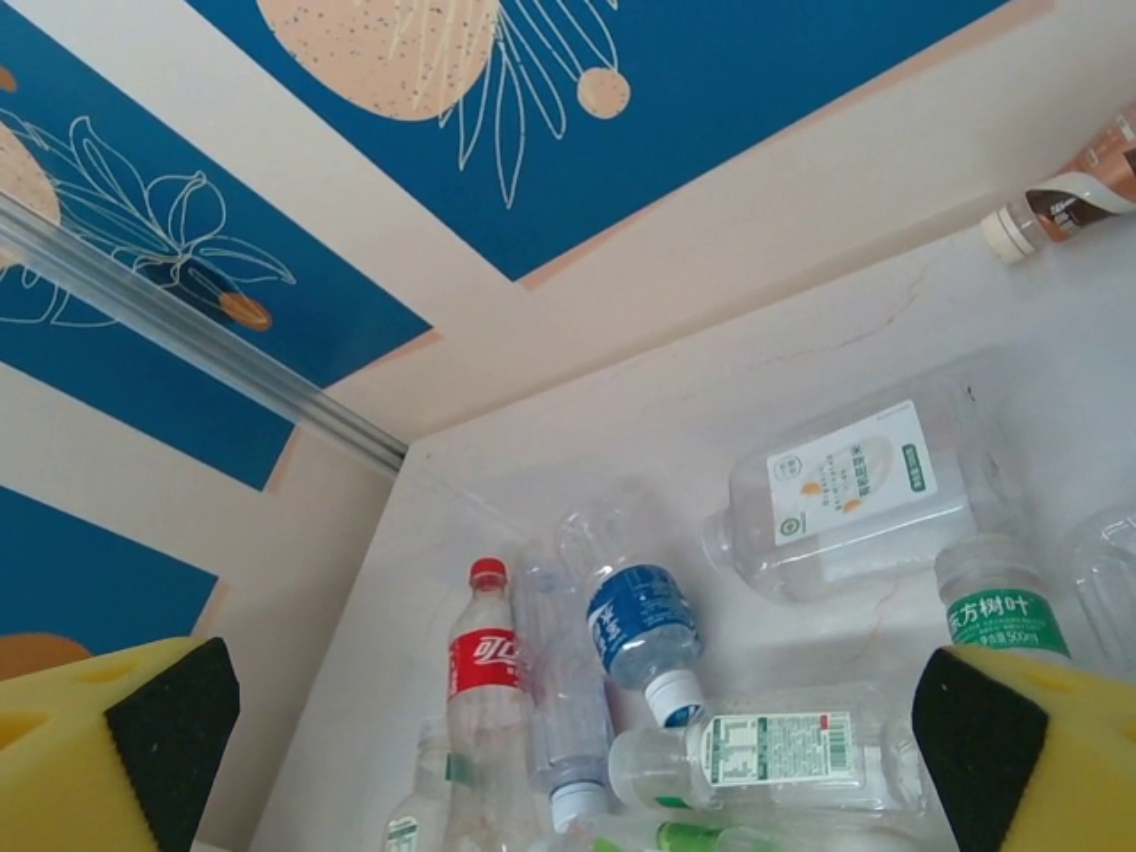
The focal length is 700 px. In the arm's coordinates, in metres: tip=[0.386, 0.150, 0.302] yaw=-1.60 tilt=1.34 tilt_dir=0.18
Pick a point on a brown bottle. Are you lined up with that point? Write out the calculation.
Brown bottle: at (1074, 196)
Spot straight below the gripper: below the image
Gap right in the image ≈ 0.144 m
Gap up in the image ≈ 0.314 m
Image right, in the arm's axes = (cos(yaw), sin(yaw)) = (cos(-1.60), sin(-1.60)) = (-0.029, -1.000)
Image up, in the arm's axes = (-sin(yaw), cos(yaw)) = (1.000, -0.029)
Move = gap right · image right + gap up · image up = 0.144 · (-0.029, -1.000) + 0.314 · (1.000, -0.029) = (0.310, -0.153) m
New position = tip + move = (0.386, 0.150) + (0.310, -0.153) = (0.696, -0.003) m
Distance to move = √(0.310² + (-0.153)²) = 0.346 m
Lined up (within 0.02 m)? 0.346 ≥ 0.02, so no
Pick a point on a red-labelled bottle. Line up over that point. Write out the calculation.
Red-labelled bottle: at (485, 657)
Spot straight below the gripper: below the image
Gap right in the image ≈ -0.293 m
Gap up in the image ≈ 0.192 m
Image right, in the arm's axes = (cos(yaw), sin(yaw)) = (cos(-1.60), sin(-1.60)) = (-0.029, -1.000)
Image up, in the arm's axes = (-sin(yaw), cos(yaw)) = (1.000, -0.029)
Move = gap right · image right + gap up · image up = -0.293 · (-0.029, -1.000) + 0.192 · (1.000, -0.029) = (0.200, 0.287) m
New position = tip + move = (0.386, 0.150) + (0.200, 0.287) = (0.586, 0.437) m
Distance to move = √(0.200² + 0.287²) = 0.350 m
Lined up already (within 0.02 m)? 0.350 ≥ 0.02, so no
